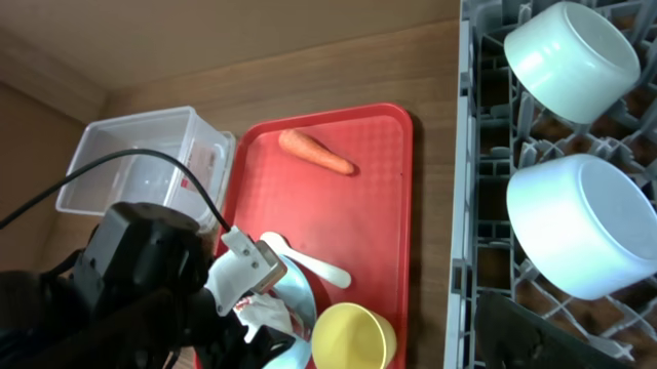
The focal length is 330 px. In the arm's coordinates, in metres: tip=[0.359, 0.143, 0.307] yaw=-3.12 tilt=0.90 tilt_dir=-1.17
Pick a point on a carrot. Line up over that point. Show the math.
Carrot: pixel (298, 142)
Spot straight below the gripper: (447, 316)
Offset right in the image ≈ -0.176 m
Offset up in the image ≈ 0.236 m
Image right, in the arm's axes = (cos(yaw), sin(yaw)) = (cos(-3.12), sin(-3.12)) = (-1.000, -0.022)
Image up, in the arm's axes = (-sin(yaw), cos(yaw)) = (0.022, -1.000)
Move = offset right × image right + offset up × image up = -0.176 × (-1.000, -0.022) + 0.236 × (0.022, -1.000) = (0.181, -0.232) m
Target = tip + move = (0.359, 0.143) + (0.181, -0.232) = (0.540, -0.089) m
Length of the move = √(0.181² + (-0.232)²) = 0.294 m
Lined up to begin with (within 0.02 m)? 0.294 ≥ 0.02, so no
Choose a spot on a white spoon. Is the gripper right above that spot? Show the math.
White spoon: pixel (330, 272)
Spot straight below the gripper: (447, 316)
Offset right in the image ≈ -0.137 m
Offset up in the image ≈ 0.053 m
Image right, in the arm's axes = (cos(yaw), sin(yaw)) = (cos(-3.12), sin(-3.12)) = (-1.000, -0.022)
Image up, in the arm's axes = (-sin(yaw), cos(yaw)) = (0.022, -1.000)
Move = offset right × image right + offset up × image up = -0.137 × (-1.000, -0.022) + 0.053 × (0.022, -1.000) = (0.138, -0.050) m
Target = tip + move = (0.359, 0.143) + (0.138, -0.050) = (0.497, 0.093) m
Length of the move = √(0.138² + (-0.050)²) = 0.147 m
Lined up (within 0.02 m)? 0.147 ≥ 0.02, so no
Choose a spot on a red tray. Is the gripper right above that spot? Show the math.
Red tray: pixel (339, 214)
Spot straight below the gripper: (447, 316)
Offset right in the image ≈ -0.126 m
Offset up in the image ≈ 0.130 m
Image right, in the arm's axes = (cos(yaw), sin(yaw)) = (cos(-3.12), sin(-3.12)) = (-1.000, -0.022)
Image up, in the arm's axes = (-sin(yaw), cos(yaw)) = (0.022, -1.000)
Move = offset right × image right + offset up × image up = -0.126 × (-1.000, -0.022) + 0.130 × (0.022, -1.000) = (0.129, -0.127) m
Target = tip + move = (0.359, 0.143) + (0.129, -0.127) = (0.488, 0.016) m
Length of the move = √(0.129² + (-0.127)²) = 0.181 m
Lined up (within 0.02 m)? 0.181 ≥ 0.02, so no
